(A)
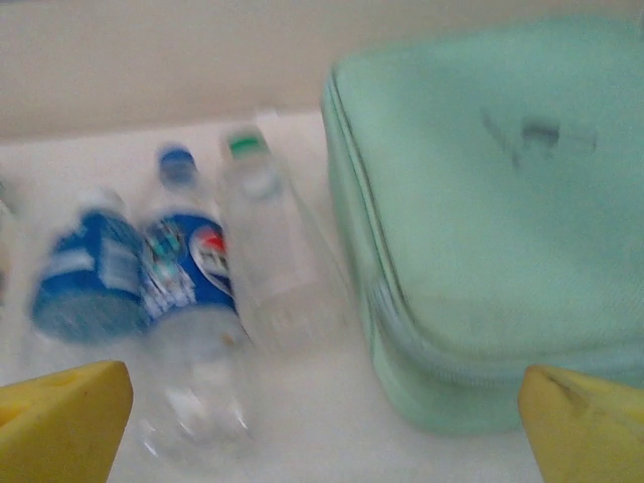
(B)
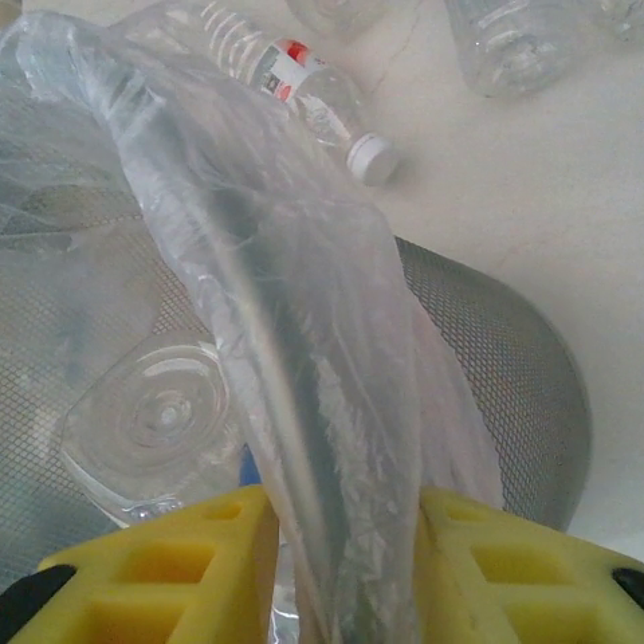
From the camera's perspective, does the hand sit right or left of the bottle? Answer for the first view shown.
Right.
